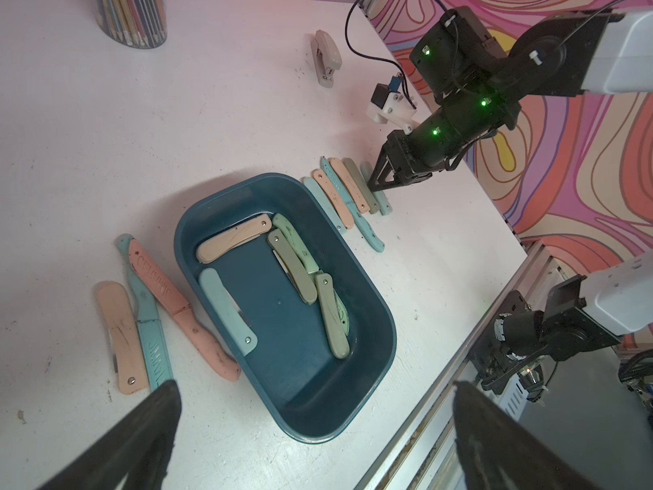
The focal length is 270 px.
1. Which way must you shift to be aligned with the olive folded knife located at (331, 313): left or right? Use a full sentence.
To line up with the olive folded knife located at (331, 313), the gripper must shift right.
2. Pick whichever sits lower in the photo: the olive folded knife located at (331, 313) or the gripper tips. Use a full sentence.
In the photo, the gripper tips appear lower than the olive folded knife located at (331, 313).
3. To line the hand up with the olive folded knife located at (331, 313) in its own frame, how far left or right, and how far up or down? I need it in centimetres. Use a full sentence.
In the gripper frame, pointing the fingers straight at the olive folded knife located at (331, 313) calls for a shift of 2.4 cm right and 13.7 cm down.
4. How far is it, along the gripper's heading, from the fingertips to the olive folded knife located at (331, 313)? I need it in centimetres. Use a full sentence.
The forward distance from the fingertips along the gripper's pointing direction to the olive folded knife located at (331, 313) is 19.9 cm.
